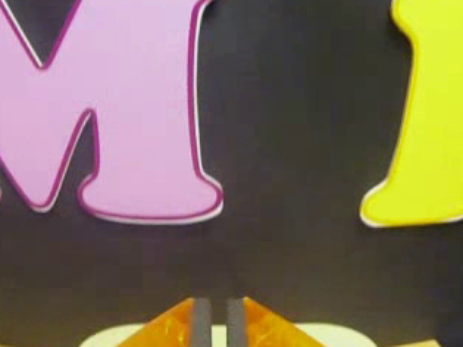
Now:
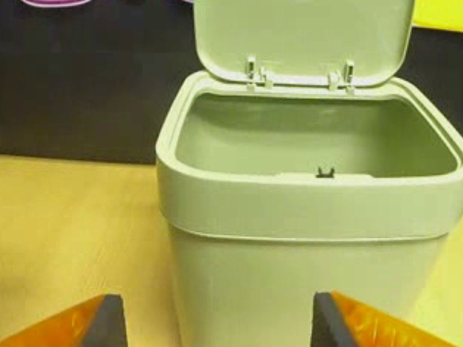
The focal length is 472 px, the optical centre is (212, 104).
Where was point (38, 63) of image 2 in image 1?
out of view
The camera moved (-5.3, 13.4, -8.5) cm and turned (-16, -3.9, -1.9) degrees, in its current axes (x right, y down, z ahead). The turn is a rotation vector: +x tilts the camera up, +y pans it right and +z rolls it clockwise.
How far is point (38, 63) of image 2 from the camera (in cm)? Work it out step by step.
Match in image 1: out of view, so can't triangulate
Depth by eye: about 65.5 cm
